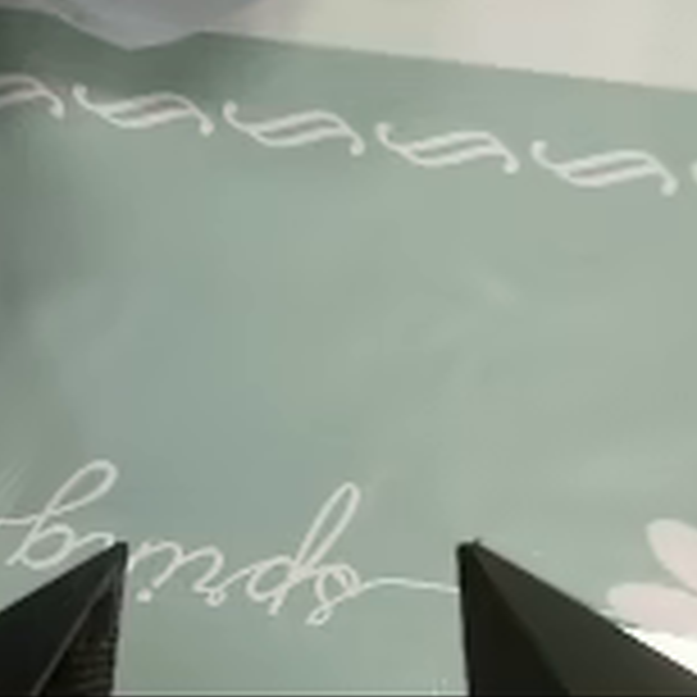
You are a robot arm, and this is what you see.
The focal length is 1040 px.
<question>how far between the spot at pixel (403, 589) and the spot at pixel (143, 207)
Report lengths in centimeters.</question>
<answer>Roughly 12.1 centimeters</answer>
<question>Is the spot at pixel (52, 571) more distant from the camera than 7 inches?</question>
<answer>Yes</answer>
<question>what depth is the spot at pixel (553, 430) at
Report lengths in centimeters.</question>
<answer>Roughly 26.1 centimeters</answer>
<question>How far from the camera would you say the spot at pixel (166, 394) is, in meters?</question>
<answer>Roughly 0.265 meters</answer>
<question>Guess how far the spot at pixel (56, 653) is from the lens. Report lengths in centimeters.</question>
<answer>Roughly 14.8 centimeters</answer>
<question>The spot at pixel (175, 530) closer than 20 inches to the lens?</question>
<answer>Yes</answer>
